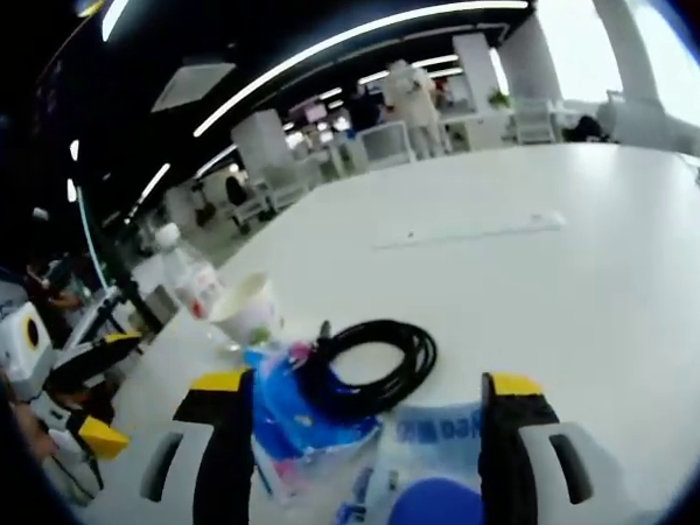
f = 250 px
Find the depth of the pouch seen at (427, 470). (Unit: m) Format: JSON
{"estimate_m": 0.104}
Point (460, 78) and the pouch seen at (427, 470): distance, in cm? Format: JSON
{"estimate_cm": 585.3}
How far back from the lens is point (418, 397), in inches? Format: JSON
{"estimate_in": 6.3}
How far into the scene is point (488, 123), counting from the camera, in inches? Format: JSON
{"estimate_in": 84.9}
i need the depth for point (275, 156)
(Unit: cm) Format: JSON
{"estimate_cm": 478.5}
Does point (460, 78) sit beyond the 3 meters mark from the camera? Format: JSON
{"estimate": true}
